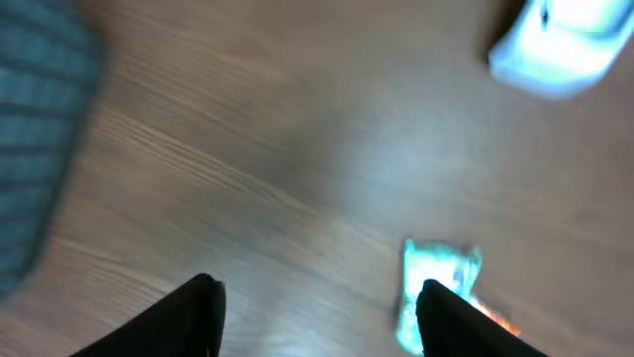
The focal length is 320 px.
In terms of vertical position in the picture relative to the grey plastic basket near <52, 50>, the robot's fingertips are further down.
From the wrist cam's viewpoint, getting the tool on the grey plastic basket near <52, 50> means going up.
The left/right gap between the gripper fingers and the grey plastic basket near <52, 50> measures 23.6 cm to the left.
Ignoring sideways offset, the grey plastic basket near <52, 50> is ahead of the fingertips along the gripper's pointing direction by 23.2 cm.
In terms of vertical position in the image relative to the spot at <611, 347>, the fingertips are further up.
